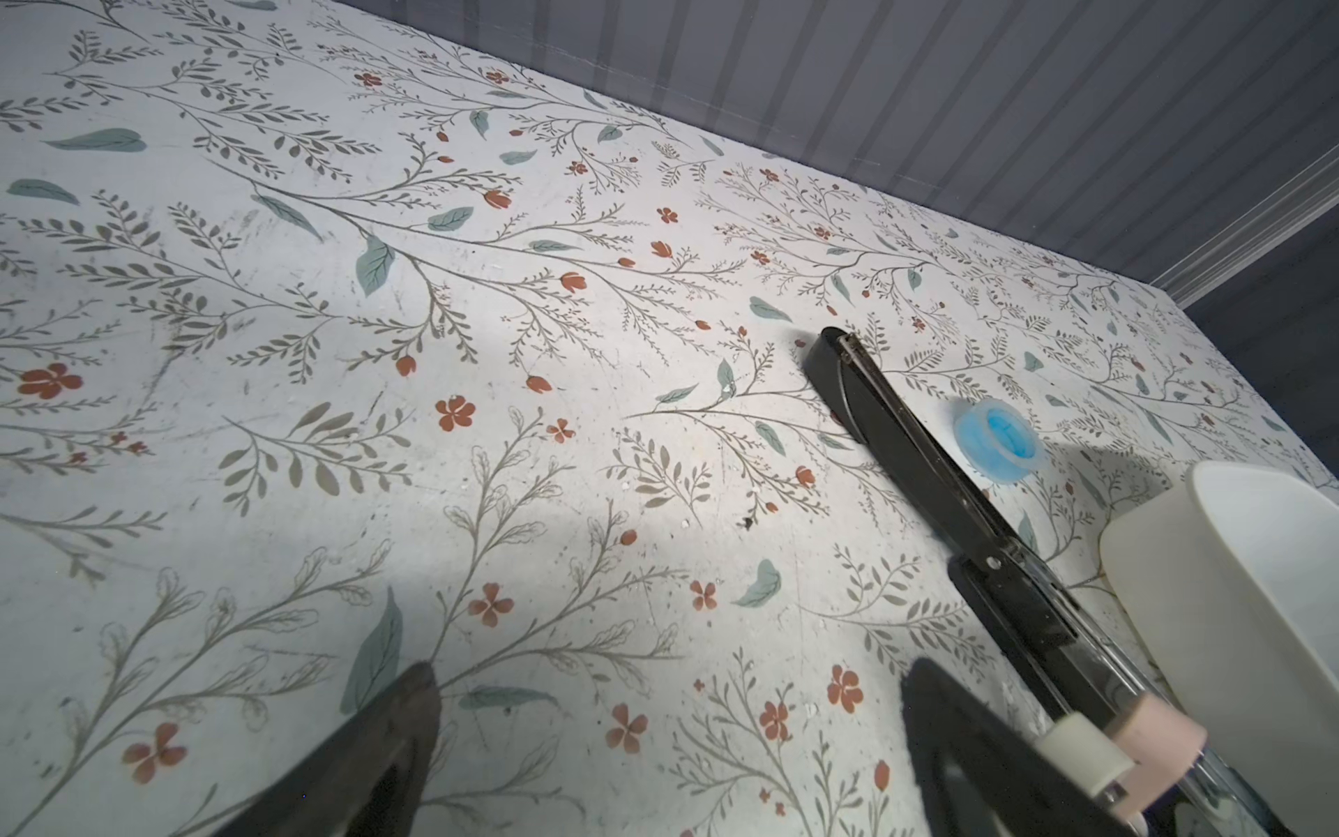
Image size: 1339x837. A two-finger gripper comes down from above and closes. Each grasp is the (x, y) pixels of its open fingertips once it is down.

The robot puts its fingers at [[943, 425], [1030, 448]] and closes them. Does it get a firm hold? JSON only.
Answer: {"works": true}

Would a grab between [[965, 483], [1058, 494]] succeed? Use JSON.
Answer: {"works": false, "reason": "slips"}

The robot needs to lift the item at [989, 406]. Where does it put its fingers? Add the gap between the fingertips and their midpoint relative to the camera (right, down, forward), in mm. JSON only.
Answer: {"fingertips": [[953, 400], [1034, 495]], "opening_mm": 72, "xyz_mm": [212, 17, 311]}

